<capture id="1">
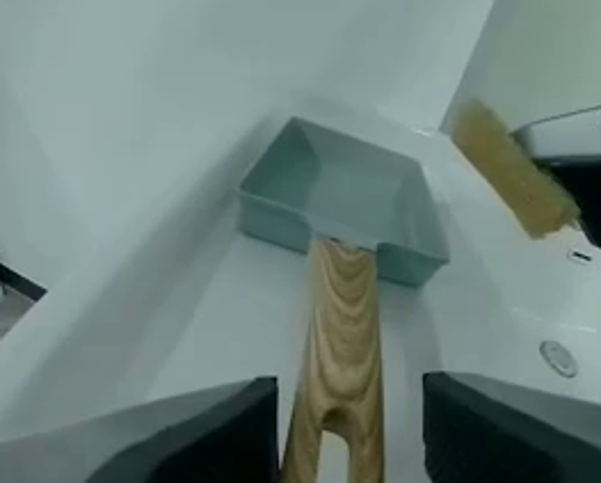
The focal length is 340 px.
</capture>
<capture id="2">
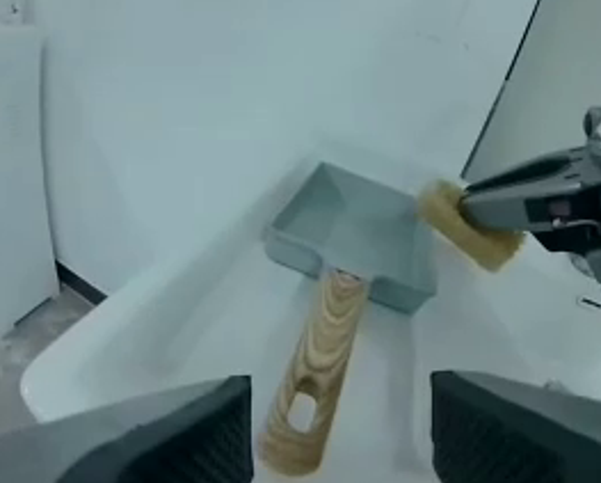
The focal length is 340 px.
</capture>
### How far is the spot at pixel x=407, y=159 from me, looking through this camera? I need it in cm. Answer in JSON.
{"answer_cm": 53.4}

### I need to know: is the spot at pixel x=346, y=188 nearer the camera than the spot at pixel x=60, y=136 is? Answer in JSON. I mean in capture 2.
{"answer": true}

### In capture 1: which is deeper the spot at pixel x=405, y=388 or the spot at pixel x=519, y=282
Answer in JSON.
{"answer": "spot at pixel x=519, y=282"}

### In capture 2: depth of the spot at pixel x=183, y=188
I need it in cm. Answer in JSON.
{"answer_cm": 73.5}

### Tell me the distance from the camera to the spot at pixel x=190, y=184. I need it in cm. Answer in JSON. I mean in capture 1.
{"answer_cm": 24.6}

